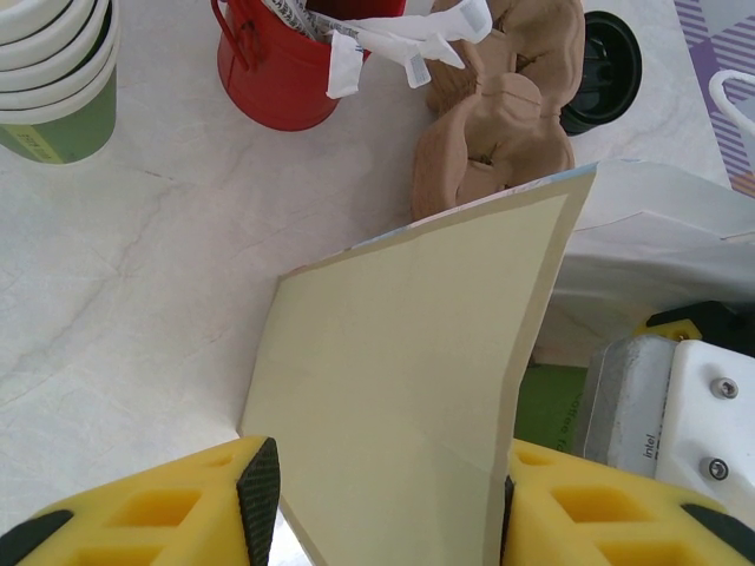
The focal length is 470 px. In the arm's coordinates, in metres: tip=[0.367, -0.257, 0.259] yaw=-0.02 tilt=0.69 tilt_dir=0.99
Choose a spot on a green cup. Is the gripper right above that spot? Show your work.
Green cup: at (549, 407)
Where the gripper would land: (229, 376)
Offset right in the picture ≈ 0.127 m
Offset up in the picture ≈ -0.008 m
Picture right, in the arm's axes = (cos(yaw), sin(yaw)) = (cos(-0.02), sin(-0.02)) = (1.000, -0.020)
Picture up, in the arm's axes = (-sin(yaw), cos(yaw)) = (0.020, 1.000)
Move = offset right × picture right + offset up × picture up = 0.127 × (1.000, -0.020) + (-0.008) × (0.020, 1.000) = (0.127, -0.011) m
Target = tip + move = (0.367, -0.257) + (0.127, -0.011) = (0.494, -0.268) m
Distance to move = √(0.127² + (-0.011)²) = 0.127 m
Lined up (within 0.02 m)? 0.127 ≥ 0.02, so no
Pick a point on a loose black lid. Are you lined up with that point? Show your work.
Loose black lid: at (604, 53)
Where the gripper would land: (229, 376)
Offset right in the picture ≈ 0.301 m
Offset up in the picture ≈ 0.270 m
Picture right, in the arm's axes = (cos(yaw), sin(yaw)) = (cos(-0.02), sin(-0.02)) = (1.000, -0.020)
Picture up, in the arm's axes = (-sin(yaw), cos(yaw)) = (0.020, 1.000)
Move = offset right × picture right + offset up × picture up = 0.301 × (1.000, -0.020) + 0.270 × (0.020, 1.000) = (0.306, 0.264) m
Target = tip + move = (0.367, -0.257) + (0.306, 0.264) = (0.673, 0.007) m
Distance to move = √(0.306² + 0.264²) = 0.404 m
Lined up (within 0.02 m)? 0.404 ≥ 0.02, so no
